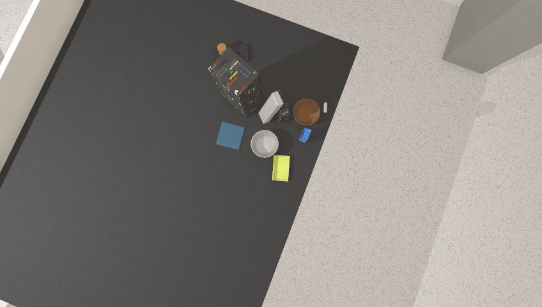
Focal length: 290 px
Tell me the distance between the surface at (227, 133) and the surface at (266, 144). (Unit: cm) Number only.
14.5
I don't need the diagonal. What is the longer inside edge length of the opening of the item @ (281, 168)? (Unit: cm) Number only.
8.4
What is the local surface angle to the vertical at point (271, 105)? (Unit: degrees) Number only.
18
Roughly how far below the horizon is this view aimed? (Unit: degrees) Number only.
84
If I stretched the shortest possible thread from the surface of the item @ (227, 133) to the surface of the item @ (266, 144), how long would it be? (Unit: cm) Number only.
4.7
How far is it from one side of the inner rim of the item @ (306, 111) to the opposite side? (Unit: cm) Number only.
9.1
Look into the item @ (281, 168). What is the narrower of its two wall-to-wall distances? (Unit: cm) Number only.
5.1
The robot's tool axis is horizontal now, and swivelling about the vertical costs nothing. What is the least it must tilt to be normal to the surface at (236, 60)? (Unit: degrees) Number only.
90
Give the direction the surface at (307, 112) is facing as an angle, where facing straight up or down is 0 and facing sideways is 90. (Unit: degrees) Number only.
0
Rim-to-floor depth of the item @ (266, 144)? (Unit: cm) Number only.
3.3
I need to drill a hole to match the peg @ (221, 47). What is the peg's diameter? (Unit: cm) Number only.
3.1
